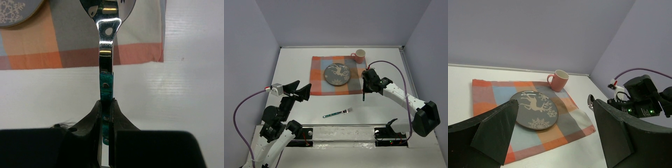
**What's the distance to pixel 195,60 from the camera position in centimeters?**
21.7

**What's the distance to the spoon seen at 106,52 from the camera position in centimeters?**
11.0

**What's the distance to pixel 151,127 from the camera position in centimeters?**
26.3

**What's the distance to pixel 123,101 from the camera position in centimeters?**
25.3

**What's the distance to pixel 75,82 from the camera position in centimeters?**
25.3

